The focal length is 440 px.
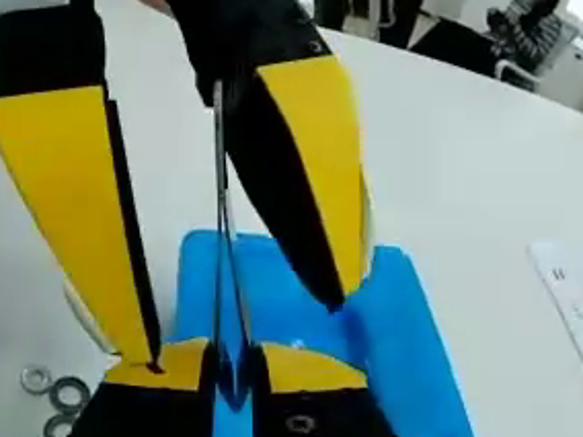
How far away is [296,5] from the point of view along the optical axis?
0.296 feet

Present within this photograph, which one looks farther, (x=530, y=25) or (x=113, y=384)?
(x=530, y=25)

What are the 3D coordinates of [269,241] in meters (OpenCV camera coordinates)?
(-0.010, 0.011, 0.210)

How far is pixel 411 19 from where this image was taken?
7.502 feet

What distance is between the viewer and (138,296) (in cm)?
6.6

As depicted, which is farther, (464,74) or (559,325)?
(464,74)

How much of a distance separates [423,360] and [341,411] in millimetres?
130

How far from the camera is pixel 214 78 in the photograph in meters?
0.09

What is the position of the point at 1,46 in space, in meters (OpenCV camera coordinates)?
(-0.053, -0.030, 0.062)

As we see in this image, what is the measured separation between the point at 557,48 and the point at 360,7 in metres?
1.09

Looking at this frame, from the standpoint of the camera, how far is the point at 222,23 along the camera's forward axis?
83mm

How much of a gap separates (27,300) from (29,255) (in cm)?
3.0

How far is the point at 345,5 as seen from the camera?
210.2 centimetres

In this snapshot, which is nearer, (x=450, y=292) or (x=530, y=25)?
(x=450, y=292)

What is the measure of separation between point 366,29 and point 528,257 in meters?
2.11

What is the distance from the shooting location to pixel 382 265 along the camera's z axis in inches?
9.18

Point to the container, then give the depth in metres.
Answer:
(401, 345), 0.216 metres

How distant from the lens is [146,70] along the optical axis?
0.39m
